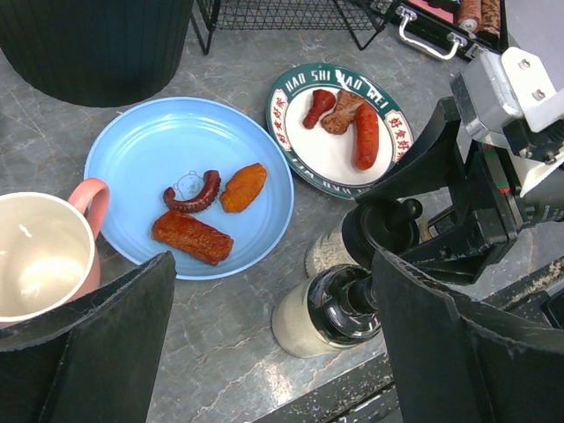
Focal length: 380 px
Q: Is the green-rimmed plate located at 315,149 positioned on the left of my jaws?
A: no
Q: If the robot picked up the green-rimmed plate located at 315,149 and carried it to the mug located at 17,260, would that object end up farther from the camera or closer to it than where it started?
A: closer
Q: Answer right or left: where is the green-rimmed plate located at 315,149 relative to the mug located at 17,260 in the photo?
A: right
